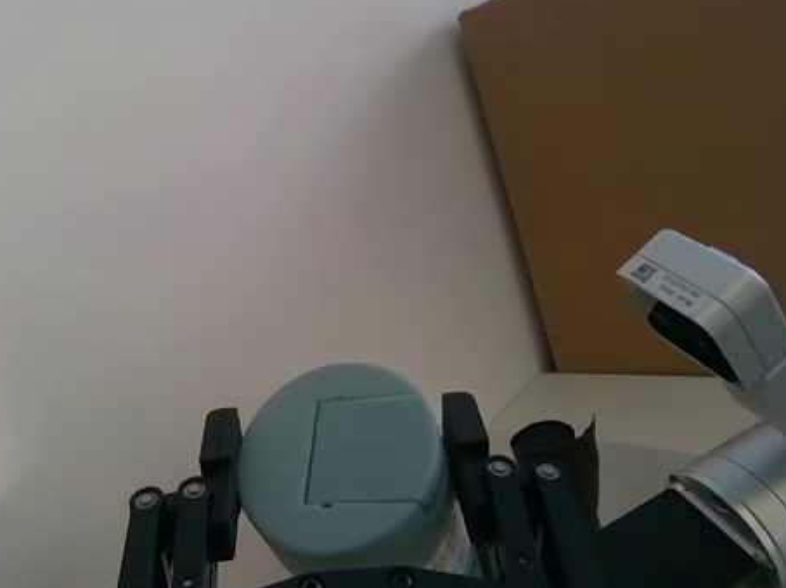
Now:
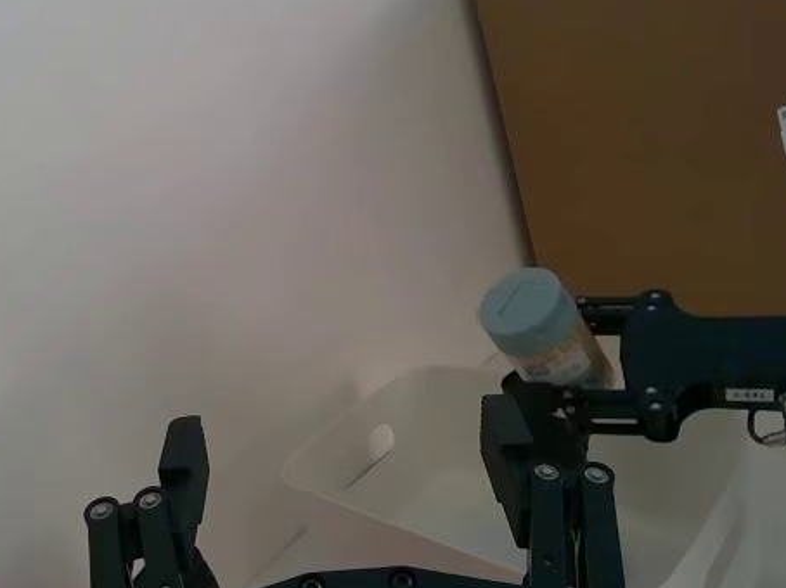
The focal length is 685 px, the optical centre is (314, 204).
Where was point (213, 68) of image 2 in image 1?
[223, 142]
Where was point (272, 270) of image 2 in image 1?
[283, 334]
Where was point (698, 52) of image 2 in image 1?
[685, 113]
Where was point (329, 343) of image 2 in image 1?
hidden
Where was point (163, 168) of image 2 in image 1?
[177, 239]
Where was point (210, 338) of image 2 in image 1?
[224, 402]
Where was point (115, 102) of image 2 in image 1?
[131, 179]
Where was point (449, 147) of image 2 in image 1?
[450, 207]
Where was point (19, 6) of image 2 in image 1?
[43, 93]
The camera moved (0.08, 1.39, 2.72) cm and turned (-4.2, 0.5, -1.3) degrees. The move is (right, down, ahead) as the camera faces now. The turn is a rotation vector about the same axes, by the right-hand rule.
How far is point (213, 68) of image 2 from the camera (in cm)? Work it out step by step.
Match in image 1: (223, 142)
Lens distortion: small
Without the rotation = (223, 142) rotated by (4.2, -0.5, 1.3) degrees = (218, 89)
Shift in y = 89 - 68 = 21 px
Pixels from centre = 89 - 204 = -115 px
Depth = (focal length * move down - pixels from centre * move ahead) / shift = (685 * 1.39 - (-115) * 2.72) / 21 = (952.15 - (-312.8)) / 21 = 1264.95 / 21 = 60.2 cm
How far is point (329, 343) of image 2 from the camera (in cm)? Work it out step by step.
Match in image 1: hidden, so can't triangulate
Estimated depth ~ 67.4 cm
